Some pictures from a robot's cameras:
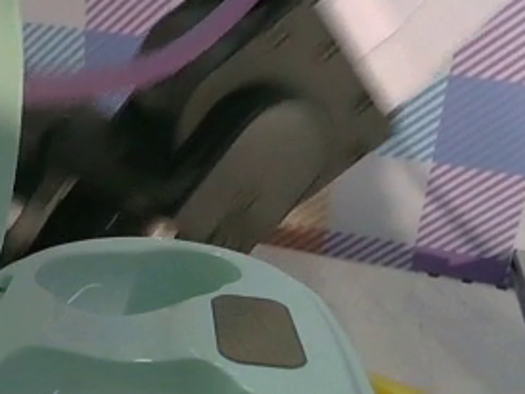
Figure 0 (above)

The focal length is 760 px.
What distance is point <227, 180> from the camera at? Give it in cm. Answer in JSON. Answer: {"estimate_cm": 21.6}
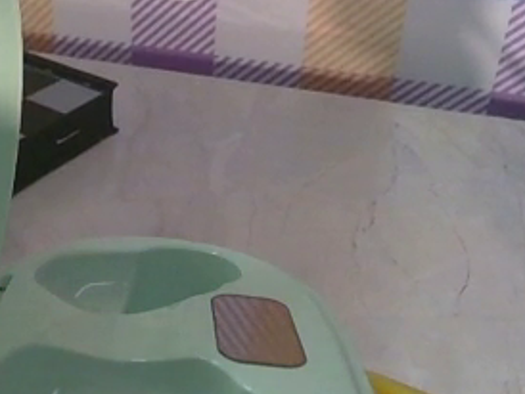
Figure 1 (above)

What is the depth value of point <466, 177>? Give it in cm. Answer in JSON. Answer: {"estimate_cm": 57.3}
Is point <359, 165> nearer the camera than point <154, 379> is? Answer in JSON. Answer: {"estimate": false}
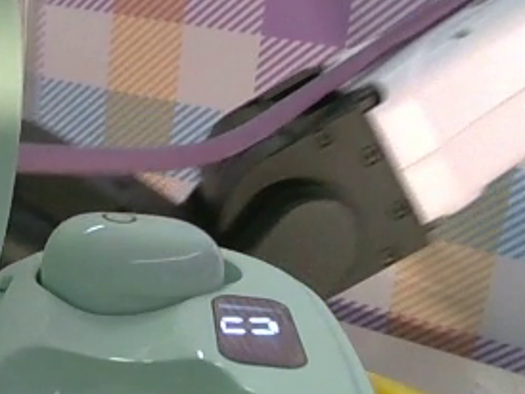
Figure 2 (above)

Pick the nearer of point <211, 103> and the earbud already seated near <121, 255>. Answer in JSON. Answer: {"estimate": "earbud already seated near <121, 255>"}
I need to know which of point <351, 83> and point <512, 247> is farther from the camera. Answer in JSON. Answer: {"estimate": "point <512, 247>"}
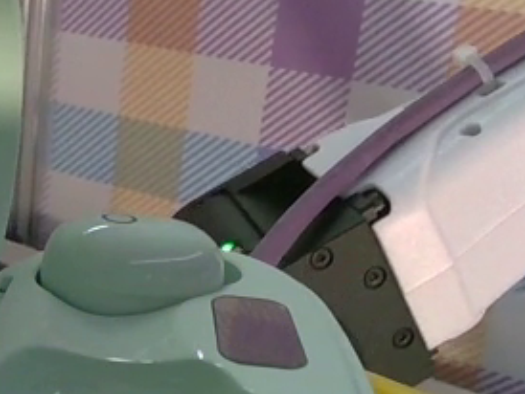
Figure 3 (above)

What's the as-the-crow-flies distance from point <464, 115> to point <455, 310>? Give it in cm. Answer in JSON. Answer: {"estimate_cm": 5.7}
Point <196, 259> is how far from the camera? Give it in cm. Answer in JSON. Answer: {"estimate_cm": 8.7}
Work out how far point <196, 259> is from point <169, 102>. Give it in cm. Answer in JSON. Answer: {"estimate_cm": 78.3}
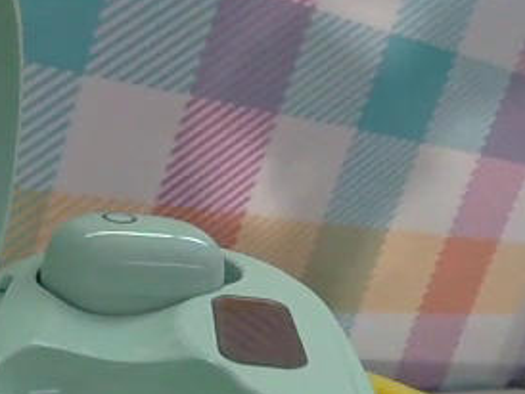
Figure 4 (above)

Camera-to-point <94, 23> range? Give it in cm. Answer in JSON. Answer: {"estimate_cm": 49.0}
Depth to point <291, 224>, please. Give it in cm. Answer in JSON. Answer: {"estimate_cm": 67.0}
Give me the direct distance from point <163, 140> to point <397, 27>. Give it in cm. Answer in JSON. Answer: {"estimate_cm": 23.3}
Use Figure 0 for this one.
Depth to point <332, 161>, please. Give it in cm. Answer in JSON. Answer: {"estimate_cm": 23.3}
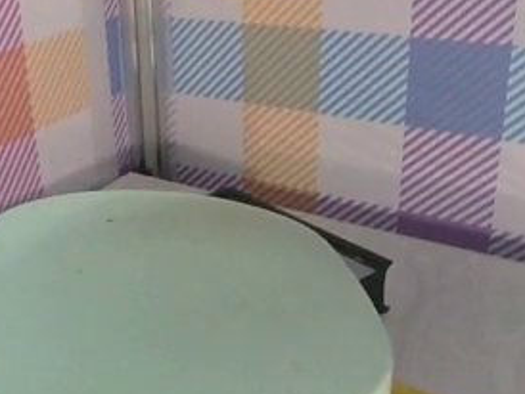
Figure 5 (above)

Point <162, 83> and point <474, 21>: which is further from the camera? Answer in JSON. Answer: {"estimate": "point <162, 83>"}
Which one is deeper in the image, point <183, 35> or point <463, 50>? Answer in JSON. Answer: {"estimate": "point <183, 35>"}
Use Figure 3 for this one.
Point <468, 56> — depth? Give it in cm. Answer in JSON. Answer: {"estimate_cm": 24.2}
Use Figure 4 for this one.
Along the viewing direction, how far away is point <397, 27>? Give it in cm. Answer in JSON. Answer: {"estimate_cm": 65.2}
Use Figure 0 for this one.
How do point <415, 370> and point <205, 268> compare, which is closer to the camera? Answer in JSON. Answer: {"estimate": "point <205, 268>"}
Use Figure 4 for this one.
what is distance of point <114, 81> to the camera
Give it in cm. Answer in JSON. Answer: {"estimate_cm": 51.5}
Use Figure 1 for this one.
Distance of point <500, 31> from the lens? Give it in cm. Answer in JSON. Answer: {"estimate_cm": 69.8}
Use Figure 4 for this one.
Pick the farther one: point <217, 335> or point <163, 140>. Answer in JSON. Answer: {"estimate": "point <163, 140>"}
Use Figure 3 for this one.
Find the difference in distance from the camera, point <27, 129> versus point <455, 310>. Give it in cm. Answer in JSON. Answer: {"estimate_cm": 66.5}
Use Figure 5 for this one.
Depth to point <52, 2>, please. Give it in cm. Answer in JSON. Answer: {"estimate_cm": 71.4}
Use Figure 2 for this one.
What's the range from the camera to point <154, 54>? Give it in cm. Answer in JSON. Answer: {"estimate_cm": 82.8}
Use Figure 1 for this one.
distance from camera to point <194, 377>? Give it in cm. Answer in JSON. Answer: {"estimate_cm": 7.0}
